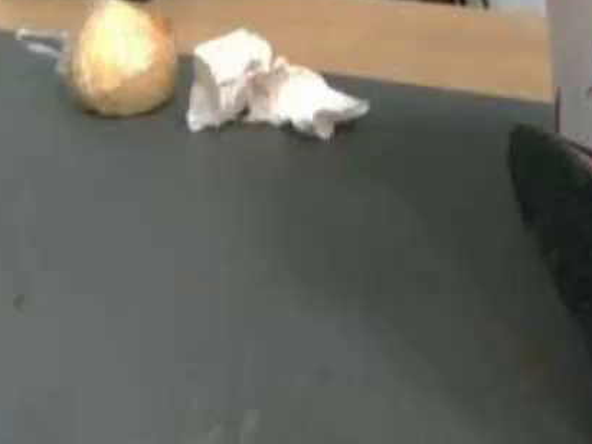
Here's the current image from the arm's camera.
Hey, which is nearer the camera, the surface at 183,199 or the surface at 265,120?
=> The surface at 183,199 is nearer the lens.
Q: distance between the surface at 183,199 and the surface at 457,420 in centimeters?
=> Best guess: 18.0 cm.
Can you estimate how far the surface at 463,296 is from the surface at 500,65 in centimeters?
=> Somewhere around 30.6 cm.
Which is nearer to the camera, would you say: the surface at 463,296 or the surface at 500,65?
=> The surface at 463,296 is nearer the lens.
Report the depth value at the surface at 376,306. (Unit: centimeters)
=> 33.8 cm, roughly.
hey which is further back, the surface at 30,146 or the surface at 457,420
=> The more distant is the surface at 30,146.
